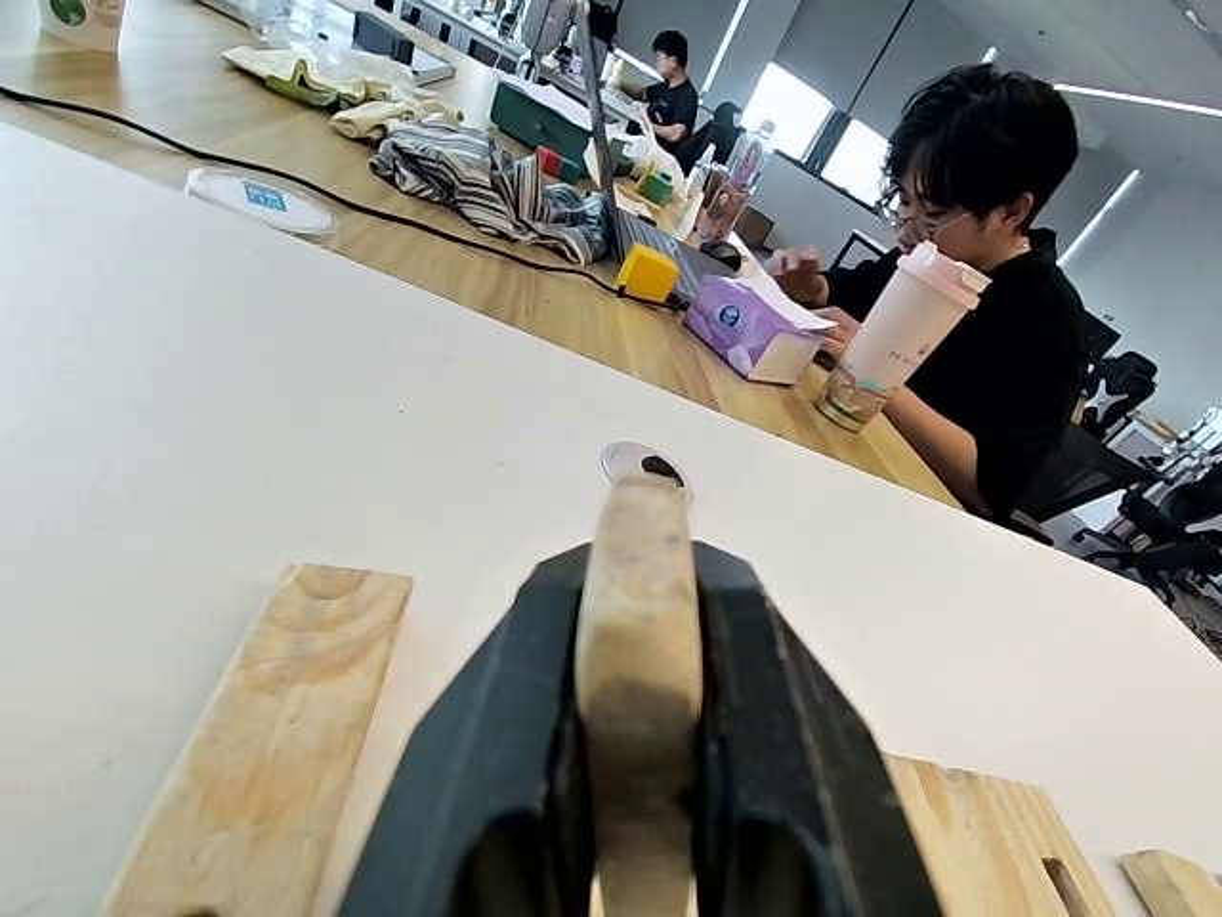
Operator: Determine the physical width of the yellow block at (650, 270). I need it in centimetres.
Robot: 6.5 centimetres or so.
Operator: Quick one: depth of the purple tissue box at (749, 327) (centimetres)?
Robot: I'd estimate 61.8 centimetres.
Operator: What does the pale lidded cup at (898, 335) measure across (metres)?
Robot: I'd estimate 0.073 metres.
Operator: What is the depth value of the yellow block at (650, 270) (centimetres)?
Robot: About 64.9 centimetres from the camera.
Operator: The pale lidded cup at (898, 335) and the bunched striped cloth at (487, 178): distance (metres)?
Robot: 0.454 metres or so.
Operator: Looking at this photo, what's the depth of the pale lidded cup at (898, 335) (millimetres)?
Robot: 584 millimetres, roughly.
